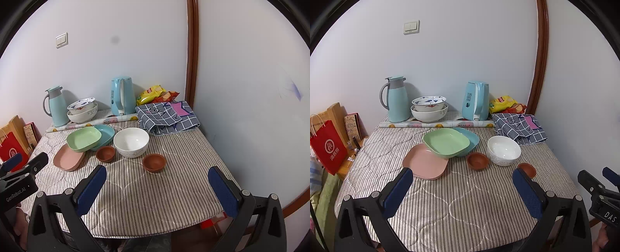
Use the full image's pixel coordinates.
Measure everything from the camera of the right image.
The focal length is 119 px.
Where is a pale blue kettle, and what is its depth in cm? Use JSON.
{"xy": [476, 100], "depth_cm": 55.3}
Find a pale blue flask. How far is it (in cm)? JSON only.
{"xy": [397, 100], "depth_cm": 51.6}
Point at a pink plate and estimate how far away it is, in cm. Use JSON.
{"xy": [426, 164], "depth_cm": 36.5}
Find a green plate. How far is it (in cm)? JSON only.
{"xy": [446, 142], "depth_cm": 43.1}
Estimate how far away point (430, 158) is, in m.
0.387
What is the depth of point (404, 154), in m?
0.401
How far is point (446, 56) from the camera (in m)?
0.549
